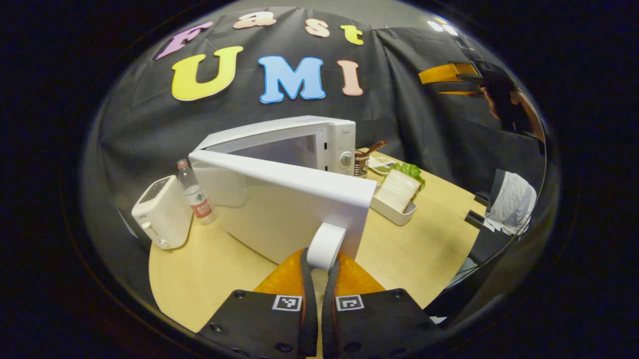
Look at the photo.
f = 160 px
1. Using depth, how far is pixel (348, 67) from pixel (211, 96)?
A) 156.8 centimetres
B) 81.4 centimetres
B
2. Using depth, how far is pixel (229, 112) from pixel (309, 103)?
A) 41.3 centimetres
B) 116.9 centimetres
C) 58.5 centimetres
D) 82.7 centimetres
A
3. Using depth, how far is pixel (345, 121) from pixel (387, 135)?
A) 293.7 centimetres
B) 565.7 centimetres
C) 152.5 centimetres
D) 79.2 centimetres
D
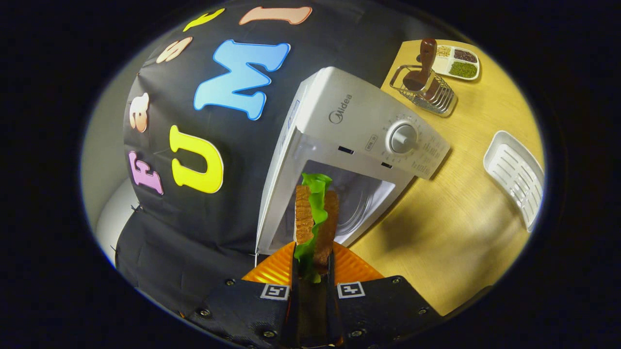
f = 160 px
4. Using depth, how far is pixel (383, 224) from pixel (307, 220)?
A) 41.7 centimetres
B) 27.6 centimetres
B
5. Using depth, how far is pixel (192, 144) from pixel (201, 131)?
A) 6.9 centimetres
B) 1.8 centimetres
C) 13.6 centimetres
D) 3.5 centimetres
A
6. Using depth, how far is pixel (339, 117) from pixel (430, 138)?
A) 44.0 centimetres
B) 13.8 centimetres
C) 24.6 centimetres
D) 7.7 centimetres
B
